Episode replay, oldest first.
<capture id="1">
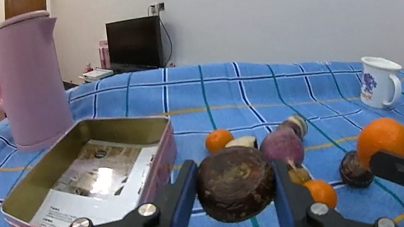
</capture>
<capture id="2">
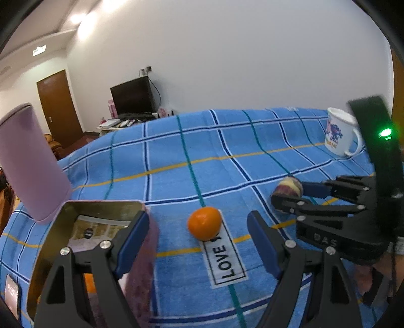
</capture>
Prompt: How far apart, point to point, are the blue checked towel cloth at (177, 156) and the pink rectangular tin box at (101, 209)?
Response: ~16.6 centimeters

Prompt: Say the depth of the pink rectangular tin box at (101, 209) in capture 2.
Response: ~17.4 centimeters

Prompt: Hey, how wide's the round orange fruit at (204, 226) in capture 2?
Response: ~3.8 centimeters

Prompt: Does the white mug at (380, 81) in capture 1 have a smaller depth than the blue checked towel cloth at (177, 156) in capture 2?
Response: No

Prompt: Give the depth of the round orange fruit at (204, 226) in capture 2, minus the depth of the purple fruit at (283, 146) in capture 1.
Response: -8.6 centimeters

